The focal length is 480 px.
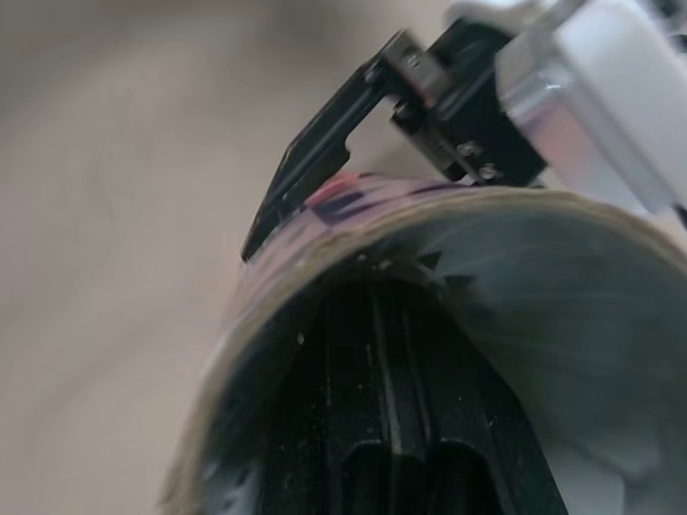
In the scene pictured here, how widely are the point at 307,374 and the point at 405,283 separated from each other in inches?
1.09

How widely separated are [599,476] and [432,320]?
4.0 centimetres

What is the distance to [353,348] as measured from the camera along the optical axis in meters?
0.067

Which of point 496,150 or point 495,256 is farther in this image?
point 496,150

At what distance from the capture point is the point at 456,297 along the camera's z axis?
3.86 inches

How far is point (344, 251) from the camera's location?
0.066 meters

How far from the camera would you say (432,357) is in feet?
0.222

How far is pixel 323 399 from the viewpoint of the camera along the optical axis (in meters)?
0.062

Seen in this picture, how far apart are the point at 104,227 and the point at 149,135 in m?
0.037

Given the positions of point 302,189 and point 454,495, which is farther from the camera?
point 302,189

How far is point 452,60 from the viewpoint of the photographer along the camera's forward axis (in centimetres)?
12.7

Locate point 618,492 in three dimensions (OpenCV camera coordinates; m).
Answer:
(0.045, 0.039, 0.079)

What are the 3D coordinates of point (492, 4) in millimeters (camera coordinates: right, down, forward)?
(38, -64, 120)

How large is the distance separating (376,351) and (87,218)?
0.437ft

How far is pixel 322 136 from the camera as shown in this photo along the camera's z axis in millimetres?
137

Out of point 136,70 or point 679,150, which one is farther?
point 136,70

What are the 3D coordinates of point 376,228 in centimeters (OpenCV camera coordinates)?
(0.4, -0.4, 6.5)

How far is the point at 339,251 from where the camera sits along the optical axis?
0.065 metres

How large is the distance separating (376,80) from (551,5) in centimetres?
5.2

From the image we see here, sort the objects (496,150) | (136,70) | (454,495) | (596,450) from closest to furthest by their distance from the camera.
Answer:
(454,495) → (596,450) → (496,150) → (136,70)

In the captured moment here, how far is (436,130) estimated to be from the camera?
0.124 meters

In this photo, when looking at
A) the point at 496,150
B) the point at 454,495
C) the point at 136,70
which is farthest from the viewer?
the point at 136,70
